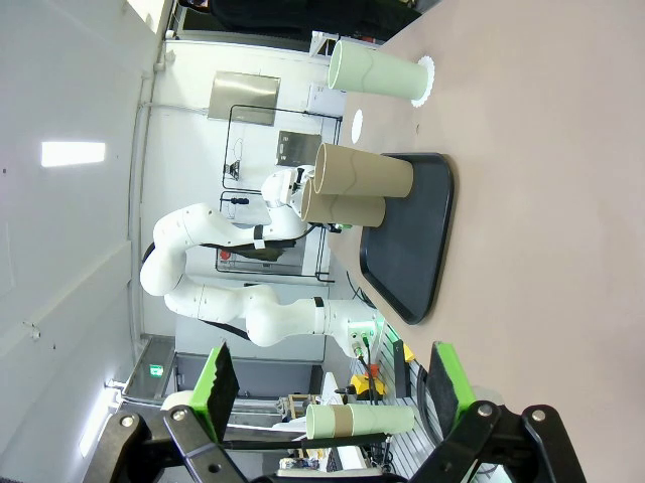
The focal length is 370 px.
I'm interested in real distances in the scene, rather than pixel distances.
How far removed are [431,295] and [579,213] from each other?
0.874 feet

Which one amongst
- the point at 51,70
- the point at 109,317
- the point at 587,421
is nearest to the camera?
the point at 587,421

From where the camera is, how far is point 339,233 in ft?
3.509

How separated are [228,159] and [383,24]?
8.265ft

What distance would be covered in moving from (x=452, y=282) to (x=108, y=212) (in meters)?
3.663

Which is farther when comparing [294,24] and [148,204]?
[148,204]

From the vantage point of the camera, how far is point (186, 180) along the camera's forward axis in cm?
403.5

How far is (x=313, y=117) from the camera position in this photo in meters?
4.134

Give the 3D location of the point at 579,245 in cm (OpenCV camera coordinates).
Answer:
(21.6, -0.5, 26.1)

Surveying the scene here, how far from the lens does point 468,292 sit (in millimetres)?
427

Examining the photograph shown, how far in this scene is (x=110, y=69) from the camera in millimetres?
2634

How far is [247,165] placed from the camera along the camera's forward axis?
4.109 meters

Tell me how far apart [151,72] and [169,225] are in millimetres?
3729

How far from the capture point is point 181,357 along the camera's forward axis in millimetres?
4790

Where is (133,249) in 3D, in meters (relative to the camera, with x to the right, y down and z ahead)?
(-2.308, -0.019, 3.939)

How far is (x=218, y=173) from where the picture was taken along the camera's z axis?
4078mm

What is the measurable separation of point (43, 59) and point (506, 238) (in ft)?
8.977

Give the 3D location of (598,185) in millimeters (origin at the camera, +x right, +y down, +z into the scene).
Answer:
(224, -54, 241)

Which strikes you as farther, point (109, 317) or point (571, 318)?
point (109, 317)

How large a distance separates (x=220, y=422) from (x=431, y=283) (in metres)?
0.426

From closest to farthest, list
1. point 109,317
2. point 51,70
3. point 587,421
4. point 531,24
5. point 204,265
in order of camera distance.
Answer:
point 587,421 < point 531,24 < point 51,70 < point 109,317 < point 204,265

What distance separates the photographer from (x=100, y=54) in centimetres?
236.3

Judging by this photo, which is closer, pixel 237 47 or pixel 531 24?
pixel 531 24
